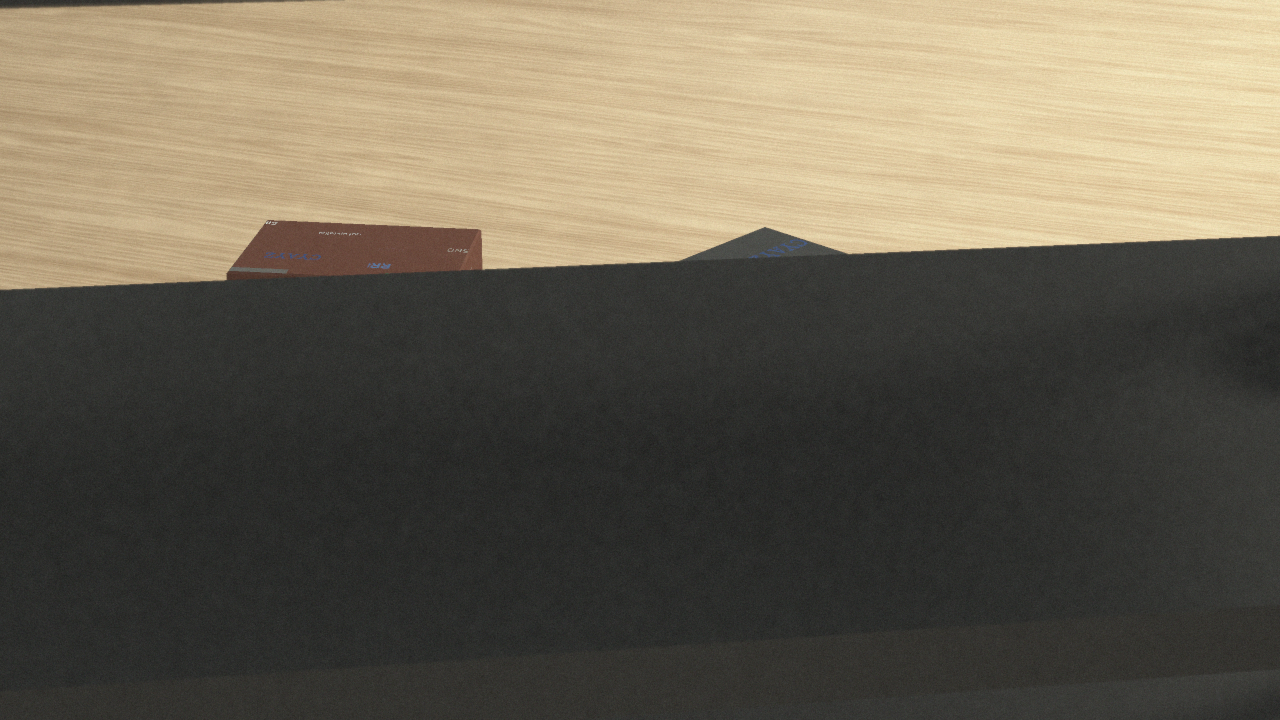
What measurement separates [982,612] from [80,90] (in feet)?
2.93

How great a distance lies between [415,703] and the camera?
0.34 meters

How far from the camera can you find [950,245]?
92.7 centimetres

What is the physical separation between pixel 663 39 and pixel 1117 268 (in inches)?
30.26

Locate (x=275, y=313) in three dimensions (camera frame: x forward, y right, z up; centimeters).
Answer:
(48.0, -8.9, 1.1)

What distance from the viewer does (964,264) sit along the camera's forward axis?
51.4 cm

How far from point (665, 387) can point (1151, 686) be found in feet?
0.69

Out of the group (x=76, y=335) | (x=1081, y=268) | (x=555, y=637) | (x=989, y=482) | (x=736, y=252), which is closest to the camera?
(x=555, y=637)

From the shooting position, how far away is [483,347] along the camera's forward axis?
1.518ft

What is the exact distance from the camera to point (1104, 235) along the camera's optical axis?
941mm

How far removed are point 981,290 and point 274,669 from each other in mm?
229

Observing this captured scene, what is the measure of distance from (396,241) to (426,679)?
1.260 feet

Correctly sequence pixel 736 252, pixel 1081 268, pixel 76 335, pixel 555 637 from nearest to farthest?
pixel 555 637
pixel 76 335
pixel 1081 268
pixel 736 252

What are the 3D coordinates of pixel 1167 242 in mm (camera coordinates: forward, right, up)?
(529, 142, 32)

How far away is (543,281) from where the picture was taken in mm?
500

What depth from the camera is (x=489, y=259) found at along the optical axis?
90.5cm

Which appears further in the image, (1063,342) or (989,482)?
(1063,342)

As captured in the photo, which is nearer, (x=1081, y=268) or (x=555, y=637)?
(x=555, y=637)

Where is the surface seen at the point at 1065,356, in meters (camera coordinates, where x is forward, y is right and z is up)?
(0.461, 0.100, 0.001)

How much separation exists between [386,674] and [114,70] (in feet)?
2.98

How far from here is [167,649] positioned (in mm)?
345

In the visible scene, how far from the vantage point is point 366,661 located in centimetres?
34.2

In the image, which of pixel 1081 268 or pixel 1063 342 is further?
pixel 1081 268
